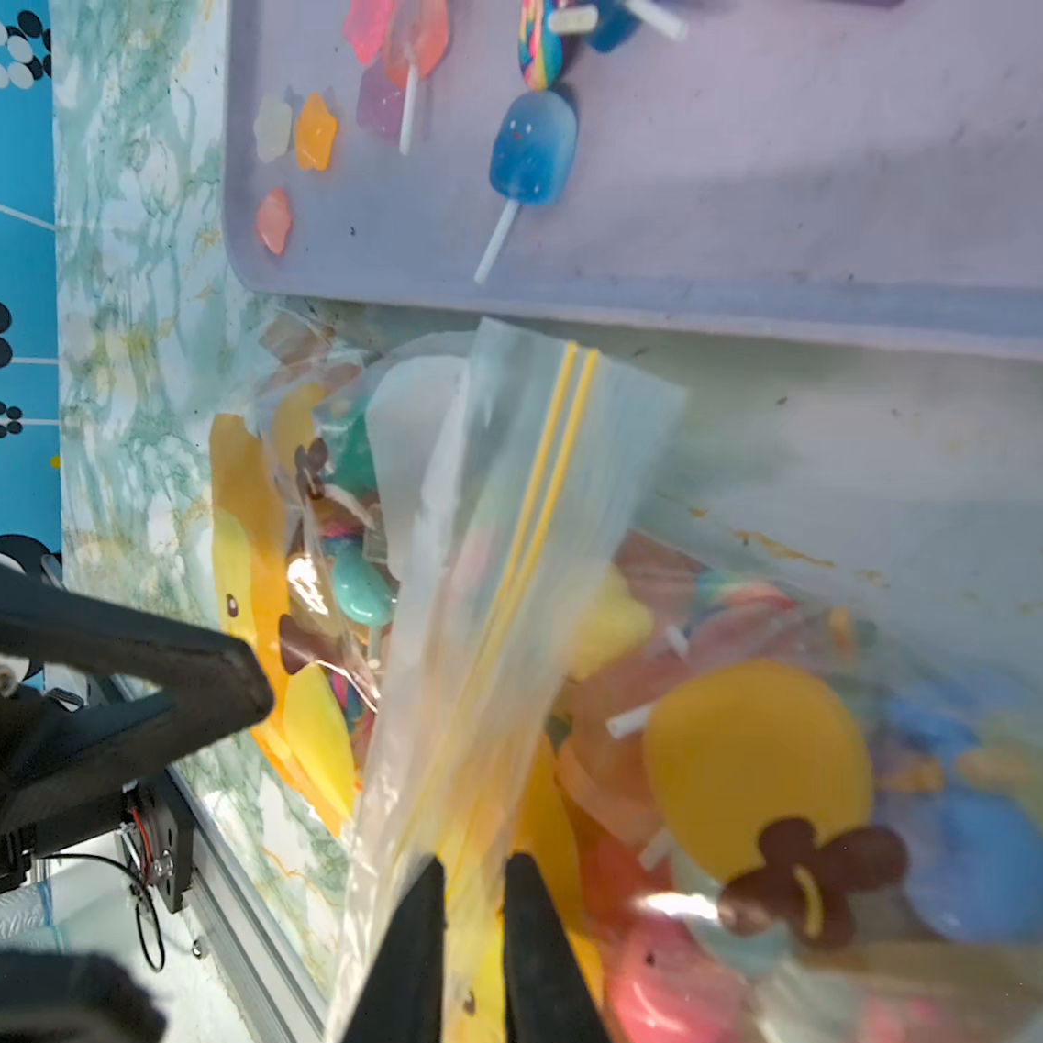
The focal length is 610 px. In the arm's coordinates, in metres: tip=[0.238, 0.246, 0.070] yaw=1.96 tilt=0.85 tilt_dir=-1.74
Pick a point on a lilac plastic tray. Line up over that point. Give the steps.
Lilac plastic tray: pixel (1017, 177)
Going straight down, the gripper lands at: (483, 873)
Offset right in the image ≈ 0.058 m
Offset up in the image ≈ 0.099 m
Image right, in the arm's axes = (cos(yaw), sin(yaw)) = (cos(1.96), sin(1.96)) = (-0.379, 0.925)
Image up, in the arm's axes = (-sin(yaw), cos(yaw)) = (-0.925, -0.379)
Move = offset right × image right + offset up × image up = 0.058 × (-0.379, 0.925) + 0.099 × (-0.925, -0.379) = (-0.114, 0.016) m
Goal = tip + move = (0.238, 0.246) + (-0.114, 0.016) = (0.124, 0.262) m
Distance to move = √((-0.114)² + 0.016²) = 0.115 m
Already lined up (within 0.02 m)? 0.115 ≥ 0.02, so no
